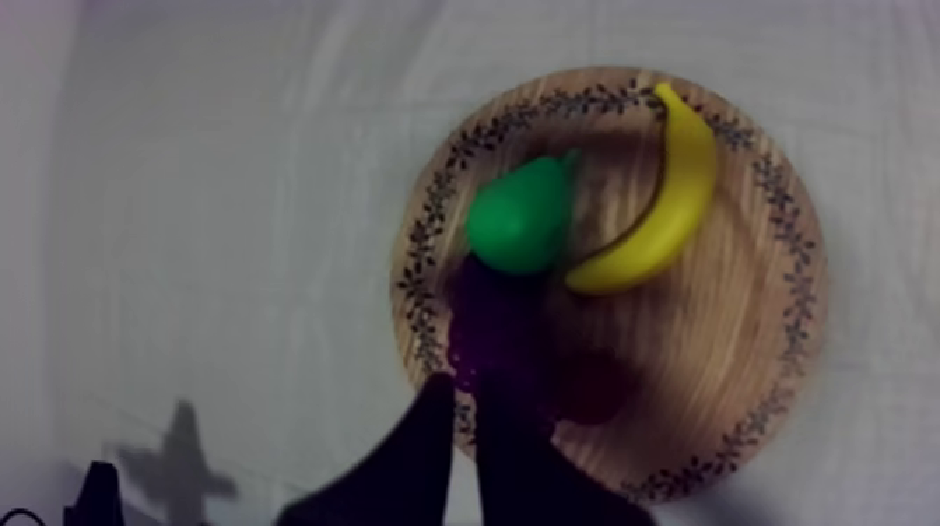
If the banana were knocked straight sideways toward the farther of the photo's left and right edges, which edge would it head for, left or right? left
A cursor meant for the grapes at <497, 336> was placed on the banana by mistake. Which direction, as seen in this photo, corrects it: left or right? left
